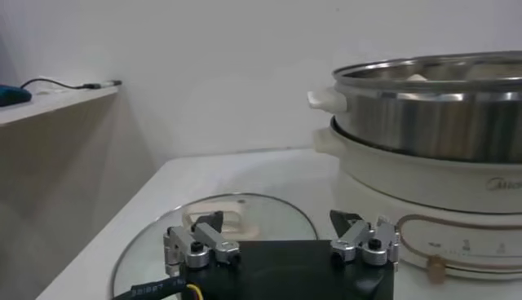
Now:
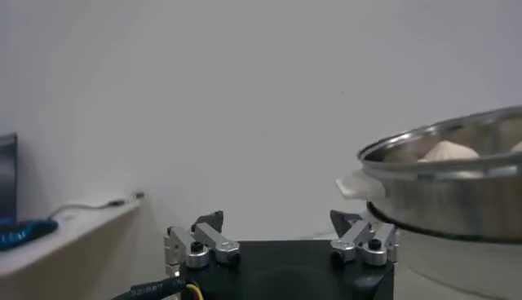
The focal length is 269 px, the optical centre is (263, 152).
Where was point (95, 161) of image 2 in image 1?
[67, 37]
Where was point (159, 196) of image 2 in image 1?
[137, 86]
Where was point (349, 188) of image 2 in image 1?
[316, 99]
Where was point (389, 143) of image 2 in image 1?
[365, 68]
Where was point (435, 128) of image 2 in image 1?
[411, 62]
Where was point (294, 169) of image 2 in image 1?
[274, 82]
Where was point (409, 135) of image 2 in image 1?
[387, 65]
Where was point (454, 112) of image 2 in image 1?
[440, 53]
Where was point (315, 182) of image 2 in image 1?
[292, 98]
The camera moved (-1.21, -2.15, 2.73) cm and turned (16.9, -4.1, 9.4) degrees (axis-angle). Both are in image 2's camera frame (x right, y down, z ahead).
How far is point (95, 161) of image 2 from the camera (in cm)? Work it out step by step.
Match in image 1: (67, 37)
Lens distortion: small
With the camera's turn undone = (67, 37) rotated by (-16.9, 4.1, -9.4) degrees = (97, 153)
Shift in y = 153 - 161 = -8 px, too small to triangulate
Depth by eye ≈ 68.3 cm
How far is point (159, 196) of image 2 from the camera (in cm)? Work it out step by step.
Match in image 1: (137, 86)
Lens distortion: small
With the camera's turn undone = (137, 86) rotated by (-16.9, 4.1, -9.4) degrees = (159, 186)
Shift in y = 186 - 196 = -10 px
Pixels from centre = 186 - 152 = 34 px
Depth = (focal length × move down - pixels from centre × move ahead) / shift = (269 × (-2.15) - 34 × 2.73) / (-10) = (-578.35 - 92.82) / (-10) = -671.17 / (-10) = 67.1 cm
